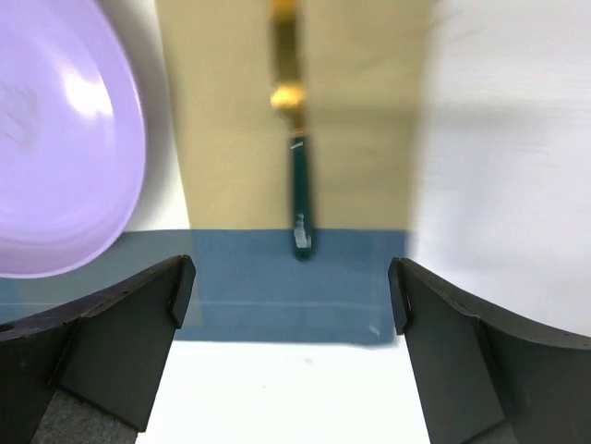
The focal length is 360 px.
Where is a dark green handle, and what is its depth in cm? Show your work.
Position in the image: (302, 235)
Edge pixels: (295, 137), (305, 259)
Span in pixels = √((305 - 295)² + (259 - 137)²) = 122 px
Physical span ≈ 8.2 cm
Depth = focal length × physical span / span in pixels = 360 × 8.2 / 122 = 24.2 cm
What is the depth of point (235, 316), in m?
0.269
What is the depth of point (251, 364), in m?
0.288
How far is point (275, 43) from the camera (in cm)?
19.9
